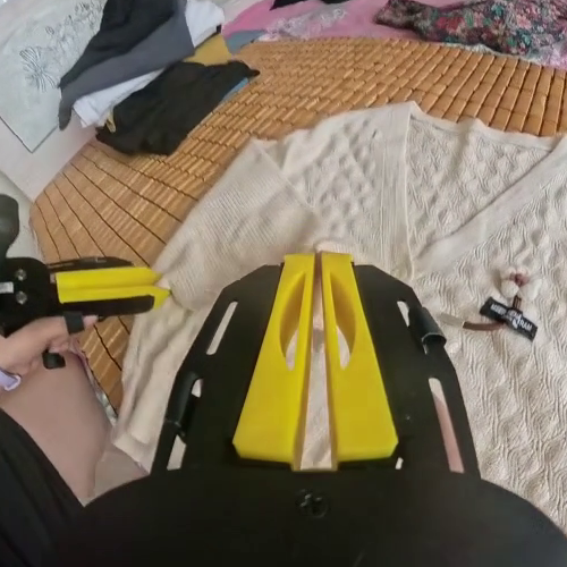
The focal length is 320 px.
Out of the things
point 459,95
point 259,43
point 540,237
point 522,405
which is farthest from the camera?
point 259,43

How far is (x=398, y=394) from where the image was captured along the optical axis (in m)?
0.07

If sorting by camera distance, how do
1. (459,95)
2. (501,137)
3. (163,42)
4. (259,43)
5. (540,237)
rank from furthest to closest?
1. (259,43)
2. (163,42)
3. (459,95)
4. (501,137)
5. (540,237)

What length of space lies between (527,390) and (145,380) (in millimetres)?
361

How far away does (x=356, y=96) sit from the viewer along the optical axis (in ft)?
1.52

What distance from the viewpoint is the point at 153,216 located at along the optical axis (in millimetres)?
488

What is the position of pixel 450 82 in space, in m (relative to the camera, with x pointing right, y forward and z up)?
(0.276, 0.414, 0.334)

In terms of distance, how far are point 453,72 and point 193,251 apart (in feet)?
1.72

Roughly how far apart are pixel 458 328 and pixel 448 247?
0.280ft

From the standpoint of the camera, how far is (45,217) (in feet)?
2.27

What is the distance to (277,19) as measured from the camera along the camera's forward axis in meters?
0.87

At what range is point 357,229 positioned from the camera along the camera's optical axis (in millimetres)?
330

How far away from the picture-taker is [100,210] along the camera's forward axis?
575mm

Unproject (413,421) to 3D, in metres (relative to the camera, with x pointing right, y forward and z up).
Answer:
(0.027, 0.062, -0.030)

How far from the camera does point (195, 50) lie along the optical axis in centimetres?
49.9

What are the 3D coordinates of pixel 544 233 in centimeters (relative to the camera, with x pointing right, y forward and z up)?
(26.3, 24.9, 4.6)

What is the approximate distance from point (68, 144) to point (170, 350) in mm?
883

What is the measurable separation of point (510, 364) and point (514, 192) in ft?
0.64

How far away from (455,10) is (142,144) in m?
0.70

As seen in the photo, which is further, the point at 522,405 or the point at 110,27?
the point at 110,27

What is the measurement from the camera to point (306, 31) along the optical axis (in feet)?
2.36

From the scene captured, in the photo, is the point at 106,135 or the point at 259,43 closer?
the point at 106,135

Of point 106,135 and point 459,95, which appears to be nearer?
point 459,95
